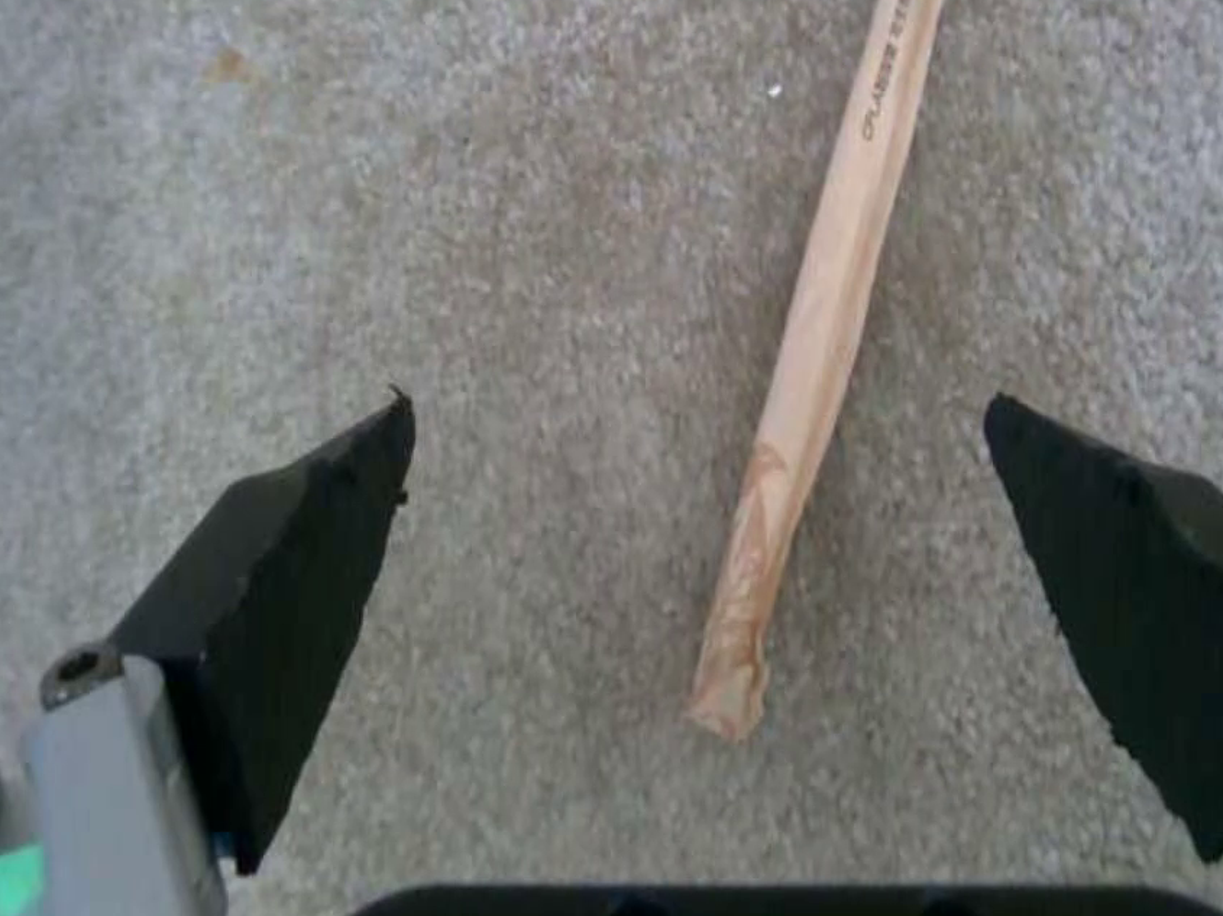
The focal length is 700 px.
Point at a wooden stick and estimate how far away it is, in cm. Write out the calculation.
Position in the image: (831, 298)
Edges: (790, 308), (861, 327)
Apparent size = √((861 - 790)² + (327 - 308)²) = 73 px
Physical size ≈ 1.6 cm
Depth = focal length · physical size / apparent size = 700 · 1.6 / 73 = 15.3 cm
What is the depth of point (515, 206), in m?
0.19
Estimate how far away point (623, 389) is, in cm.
18.1
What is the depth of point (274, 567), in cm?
8.0
